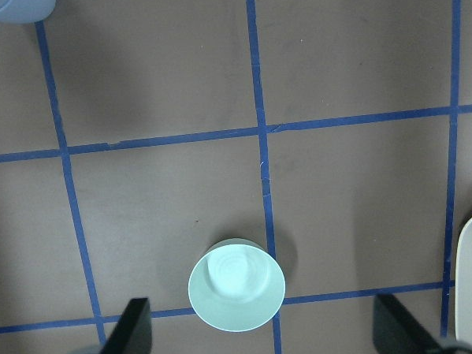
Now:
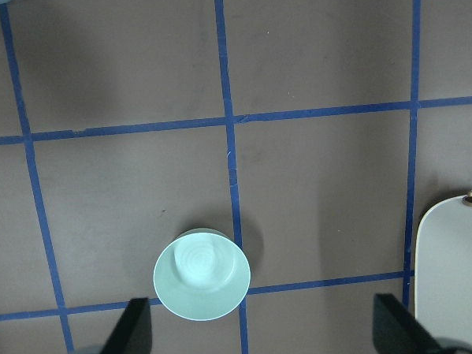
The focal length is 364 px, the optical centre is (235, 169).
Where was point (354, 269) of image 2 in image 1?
[391, 279]
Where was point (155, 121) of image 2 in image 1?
[188, 133]
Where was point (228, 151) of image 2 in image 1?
[261, 161]
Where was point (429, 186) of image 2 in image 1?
[471, 194]
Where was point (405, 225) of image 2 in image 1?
[445, 234]
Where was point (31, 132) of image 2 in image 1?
[68, 145]
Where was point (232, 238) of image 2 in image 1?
[266, 248]
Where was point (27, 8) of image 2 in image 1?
[62, 24]
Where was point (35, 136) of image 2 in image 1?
[72, 150]
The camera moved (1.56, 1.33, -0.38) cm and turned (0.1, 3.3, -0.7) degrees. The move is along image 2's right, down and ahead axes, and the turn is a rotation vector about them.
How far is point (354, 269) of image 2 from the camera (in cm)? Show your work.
Match in image 1: (391, 279)
Lens distortion: small
Without the rotation = (391, 279) rotated by (-0.1, -3.3, 0.7) degrees = (366, 279)
Disparity in x = 366 - 354 = 12 px
Pixels from centre = 366 - 235 = 131 px
Depth = (focal length × move right - pixels from centre × move ahead) / disparity = (364 × 1.56 - 131 × (-0.38)) / 12 = (567.84 - (-49.78)) / 12 = 617.62 / 12 = 51.5 cm
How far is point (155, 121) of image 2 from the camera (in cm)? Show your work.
Match in image 1: (188, 133)
Lens distortion: small
Without the rotation = (188, 133) rotated by (-0.1, -3.3, 0.7) degrees = (167, 133)
Disparity in x = 167 - 155 = 12 px
Pixels from centre = 167 - 235 = -68 px
Depth = (focal length × move right - pixels from centre × move ahead) / disparity = (364 × 1.56 - (-68) × (-0.38)) / 12 = (567.84 - 25.84) / 12 = 542 / 12 = 45.2 cm
